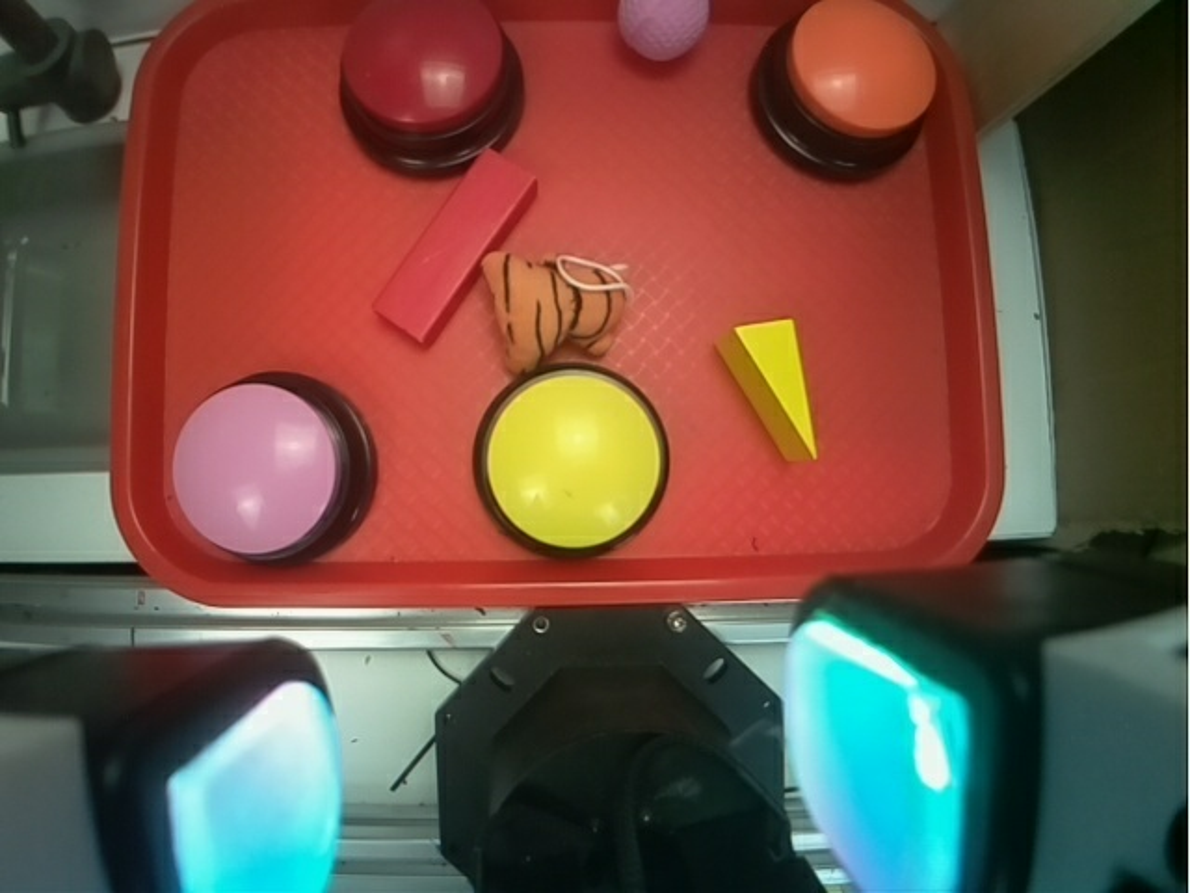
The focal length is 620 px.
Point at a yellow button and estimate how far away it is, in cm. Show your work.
Location: (571, 460)
Opposite edges: (476, 461), (666, 461)
Size in pixels = 666 − 476 = 190 px
Actual size ≈ 7.9 cm
Depth = focal length × actual size / size in pixels = 620 × 7.9 / 190 = 25.8 cm
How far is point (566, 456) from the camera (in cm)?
24.8
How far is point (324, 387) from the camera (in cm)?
27.3
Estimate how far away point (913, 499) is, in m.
0.287
